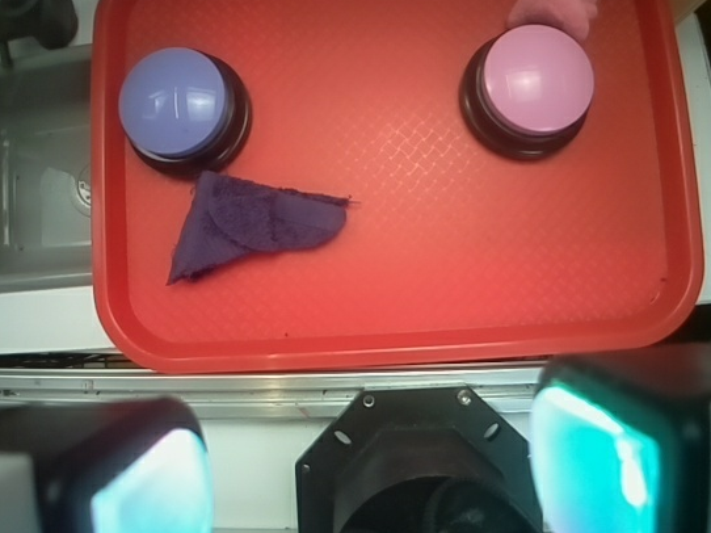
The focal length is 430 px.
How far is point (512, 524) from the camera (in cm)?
19.8
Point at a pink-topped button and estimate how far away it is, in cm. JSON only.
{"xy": [534, 80], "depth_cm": 25.6}
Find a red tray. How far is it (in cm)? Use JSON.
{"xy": [409, 278], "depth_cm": 28.7}
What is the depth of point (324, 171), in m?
0.290
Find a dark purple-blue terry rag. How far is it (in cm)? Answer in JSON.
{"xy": [248, 223], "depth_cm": 26.6}
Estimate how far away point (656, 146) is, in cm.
29.1
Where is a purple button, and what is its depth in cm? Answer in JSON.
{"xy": [177, 106], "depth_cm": 25.9}
